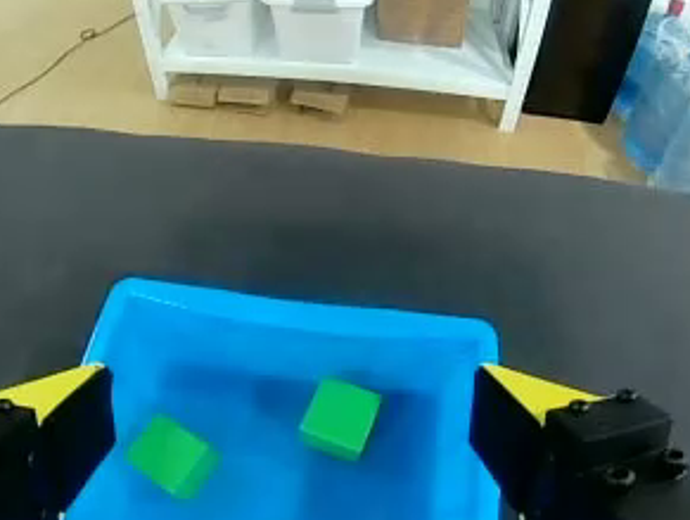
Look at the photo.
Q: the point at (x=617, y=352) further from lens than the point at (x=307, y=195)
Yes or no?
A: No
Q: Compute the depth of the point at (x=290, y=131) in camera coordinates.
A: 1433 millimeters
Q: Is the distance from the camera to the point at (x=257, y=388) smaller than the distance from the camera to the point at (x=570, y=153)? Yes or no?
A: Yes
